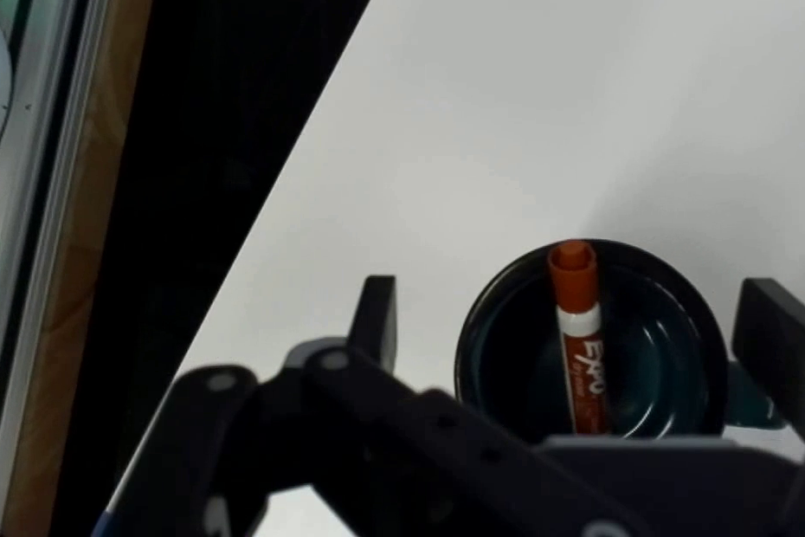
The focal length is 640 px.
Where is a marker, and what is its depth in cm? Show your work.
Pixel: (571, 258)
Endpoints: (561, 339), (602, 335)
Size in pixels = sqrt((602 - 561)^2 + (339 - 335)^2) = 41 px
Real size: about 1.6 cm
Distance from the camera = focal length * real size / size in pixels = 640 * 1.6 / 41 = 25.0 cm
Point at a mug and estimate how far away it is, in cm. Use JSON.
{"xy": [683, 392], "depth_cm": 26.1}
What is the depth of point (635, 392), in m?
0.30
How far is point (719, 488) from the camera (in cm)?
8.7
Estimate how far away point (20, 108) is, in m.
0.33
